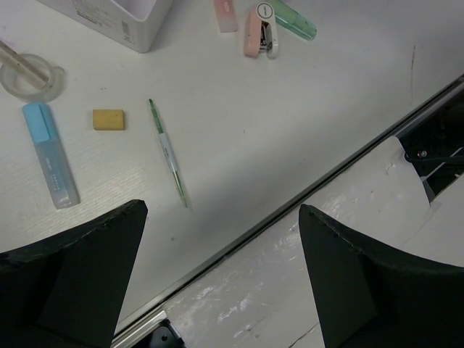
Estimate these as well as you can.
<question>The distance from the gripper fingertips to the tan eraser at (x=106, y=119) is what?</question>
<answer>23.1 cm</answer>
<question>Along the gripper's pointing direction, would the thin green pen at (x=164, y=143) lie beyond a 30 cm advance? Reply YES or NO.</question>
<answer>NO</answer>
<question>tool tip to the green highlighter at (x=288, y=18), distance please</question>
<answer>34.4 cm</answer>
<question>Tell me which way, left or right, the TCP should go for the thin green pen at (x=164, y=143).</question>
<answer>left</answer>
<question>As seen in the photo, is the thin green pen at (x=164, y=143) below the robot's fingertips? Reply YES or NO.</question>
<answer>NO</answer>
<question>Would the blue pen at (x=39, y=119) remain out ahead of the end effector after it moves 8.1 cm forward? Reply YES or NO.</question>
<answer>YES</answer>
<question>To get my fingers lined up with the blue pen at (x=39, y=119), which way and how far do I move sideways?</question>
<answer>left: 19.9 cm</answer>
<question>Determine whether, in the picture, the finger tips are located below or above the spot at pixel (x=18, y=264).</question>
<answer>above</answer>
